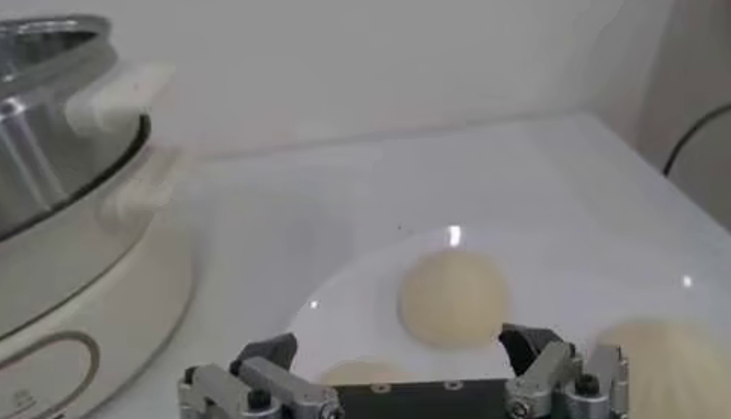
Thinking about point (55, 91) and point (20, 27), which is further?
point (20, 27)

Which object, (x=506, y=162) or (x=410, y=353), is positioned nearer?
(x=410, y=353)

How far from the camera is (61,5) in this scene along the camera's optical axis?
552 mm

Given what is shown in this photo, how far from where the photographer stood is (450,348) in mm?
353

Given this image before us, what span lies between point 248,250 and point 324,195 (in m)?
0.110

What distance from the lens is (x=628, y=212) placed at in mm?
461

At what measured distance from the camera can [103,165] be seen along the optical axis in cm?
30.7

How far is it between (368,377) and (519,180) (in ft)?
0.971

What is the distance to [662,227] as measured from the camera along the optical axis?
1.430 feet

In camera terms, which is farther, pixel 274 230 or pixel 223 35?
pixel 223 35

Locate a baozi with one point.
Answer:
(368, 374)

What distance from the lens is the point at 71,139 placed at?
284 millimetres

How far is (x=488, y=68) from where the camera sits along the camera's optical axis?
622 mm

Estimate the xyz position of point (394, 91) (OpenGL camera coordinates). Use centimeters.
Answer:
(3.6, 14.7, -62.8)

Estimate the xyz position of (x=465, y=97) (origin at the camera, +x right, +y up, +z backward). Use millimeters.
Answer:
(127, 142, -640)

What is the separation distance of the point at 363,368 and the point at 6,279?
0.700 feet

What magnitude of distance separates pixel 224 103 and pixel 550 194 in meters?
0.393

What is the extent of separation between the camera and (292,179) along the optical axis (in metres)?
0.594
